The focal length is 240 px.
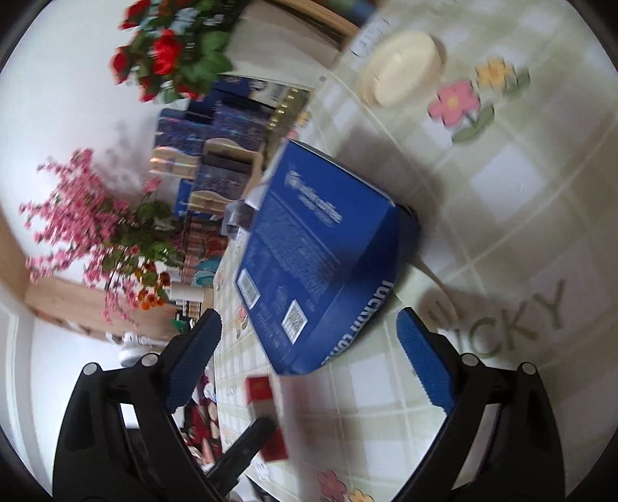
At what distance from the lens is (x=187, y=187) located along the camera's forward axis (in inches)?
31.52

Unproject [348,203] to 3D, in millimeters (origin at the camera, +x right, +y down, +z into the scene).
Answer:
(21, -24, 126)

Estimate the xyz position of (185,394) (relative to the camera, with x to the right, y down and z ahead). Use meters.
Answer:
(-0.046, 0.055, 0.067)

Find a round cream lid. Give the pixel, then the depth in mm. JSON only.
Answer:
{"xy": [402, 68], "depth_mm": 161}

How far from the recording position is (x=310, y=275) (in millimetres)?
148

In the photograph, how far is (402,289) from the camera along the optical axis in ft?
0.448

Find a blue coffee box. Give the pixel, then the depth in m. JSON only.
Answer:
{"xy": [321, 255], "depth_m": 0.141}

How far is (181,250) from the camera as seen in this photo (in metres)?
0.988

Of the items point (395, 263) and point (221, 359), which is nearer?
point (395, 263)

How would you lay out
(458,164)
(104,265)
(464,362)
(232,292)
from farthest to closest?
(104,265) > (232,292) > (458,164) > (464,362)

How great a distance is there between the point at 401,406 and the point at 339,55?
19.40 inches

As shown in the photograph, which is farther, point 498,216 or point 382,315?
point 382,315

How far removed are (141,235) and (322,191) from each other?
1027mm

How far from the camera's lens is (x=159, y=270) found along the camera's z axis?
1138 millimetres

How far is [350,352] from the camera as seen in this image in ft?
0.532

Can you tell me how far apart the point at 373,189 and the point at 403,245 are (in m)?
0.033

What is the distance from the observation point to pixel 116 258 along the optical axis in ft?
2.668

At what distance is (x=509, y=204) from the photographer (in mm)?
85

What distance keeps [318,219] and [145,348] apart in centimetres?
181.4
